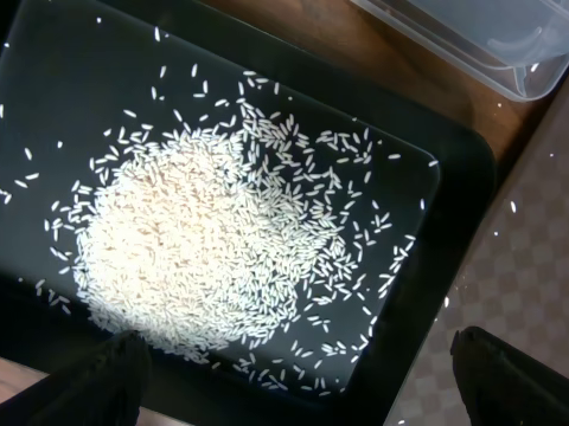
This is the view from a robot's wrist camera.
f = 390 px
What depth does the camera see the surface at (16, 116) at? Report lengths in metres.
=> Around 0.211 m
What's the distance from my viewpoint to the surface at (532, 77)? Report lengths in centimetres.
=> Around 21.4 cm
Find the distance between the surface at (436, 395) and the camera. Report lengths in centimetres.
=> Around 23.3 cm
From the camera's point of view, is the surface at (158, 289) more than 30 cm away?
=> No
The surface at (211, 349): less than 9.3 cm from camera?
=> No
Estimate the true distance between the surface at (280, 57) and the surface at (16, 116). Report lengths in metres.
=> Around 0.147 m
